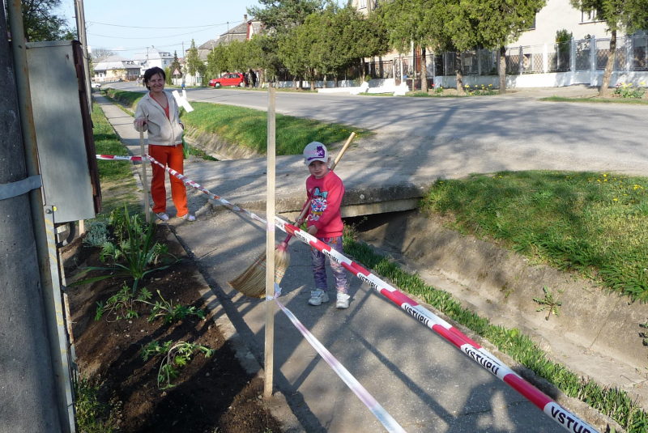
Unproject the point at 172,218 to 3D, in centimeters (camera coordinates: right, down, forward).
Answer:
(-182, 2, 715)

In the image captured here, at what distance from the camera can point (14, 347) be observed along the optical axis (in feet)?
6.07

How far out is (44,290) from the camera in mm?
2094

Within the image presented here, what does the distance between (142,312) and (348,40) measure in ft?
126

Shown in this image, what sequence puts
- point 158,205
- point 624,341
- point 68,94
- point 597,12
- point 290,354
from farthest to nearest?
point 597,12, point 158,205, point 624,341, point 290,354, point 68,94

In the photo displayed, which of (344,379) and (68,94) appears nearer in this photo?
(344,379)

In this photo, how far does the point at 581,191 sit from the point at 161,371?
4.83 meters

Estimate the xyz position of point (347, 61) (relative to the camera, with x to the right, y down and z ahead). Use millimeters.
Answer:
(1620, -10855, 41531)

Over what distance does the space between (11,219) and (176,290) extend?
2917 millimetres

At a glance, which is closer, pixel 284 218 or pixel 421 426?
pixel 421 426

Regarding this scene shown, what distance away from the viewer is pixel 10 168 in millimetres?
1831

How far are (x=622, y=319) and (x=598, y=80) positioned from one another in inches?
968

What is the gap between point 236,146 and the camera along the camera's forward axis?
570 inches

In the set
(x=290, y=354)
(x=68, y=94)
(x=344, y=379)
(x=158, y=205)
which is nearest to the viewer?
(x=344, y=379)

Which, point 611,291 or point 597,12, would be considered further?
point 597,12

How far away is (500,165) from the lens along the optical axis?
330 inches

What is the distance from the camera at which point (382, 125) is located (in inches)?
549

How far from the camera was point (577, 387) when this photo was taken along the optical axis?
3693 mm

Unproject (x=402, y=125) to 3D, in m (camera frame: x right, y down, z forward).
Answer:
(1.82, -2.09, 13.61)

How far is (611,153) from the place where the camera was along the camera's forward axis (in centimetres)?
859

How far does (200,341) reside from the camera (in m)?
3.81

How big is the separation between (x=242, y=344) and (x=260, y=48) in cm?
5358

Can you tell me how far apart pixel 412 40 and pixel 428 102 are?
12.1 meters
